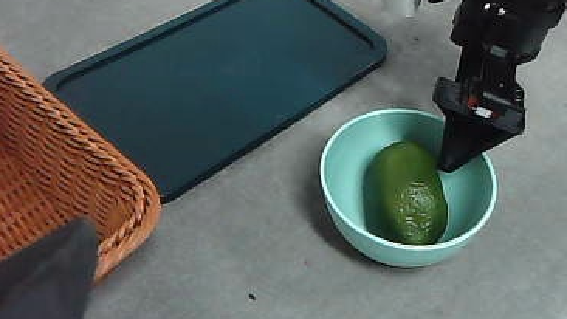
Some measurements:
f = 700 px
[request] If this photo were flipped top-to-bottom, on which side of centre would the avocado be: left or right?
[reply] right
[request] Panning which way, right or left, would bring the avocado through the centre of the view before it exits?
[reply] right
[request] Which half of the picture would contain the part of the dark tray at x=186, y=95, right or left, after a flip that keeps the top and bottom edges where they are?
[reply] right
